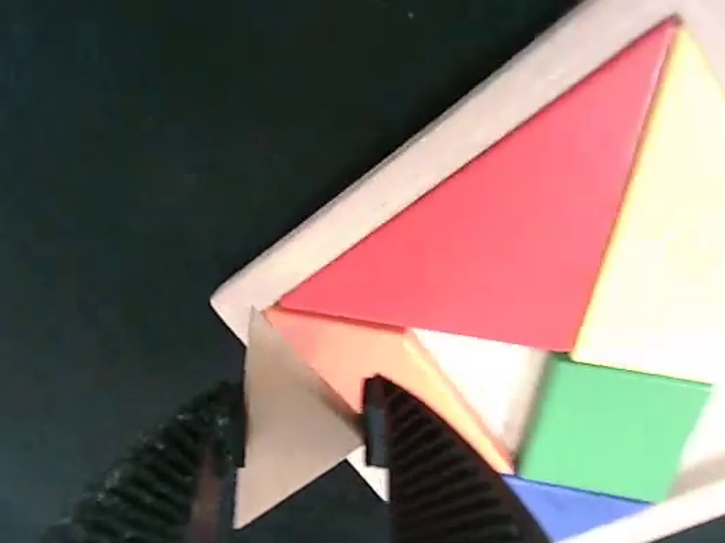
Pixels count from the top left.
How far is the tray @ column 425, row 143 away from the yellow triangle @ column 686, row 260 in centimetres?
6.2
How far is the green square @ column 616, row 429 away from the red triangle @ column 494, row 238 in centimetres?
5.9
I need the width of the green square @ column 616, row 429. Measure in centimetres.
3.6
Say the depth of the green square @ column 616, row 429. Measure in centimetres.
15.3
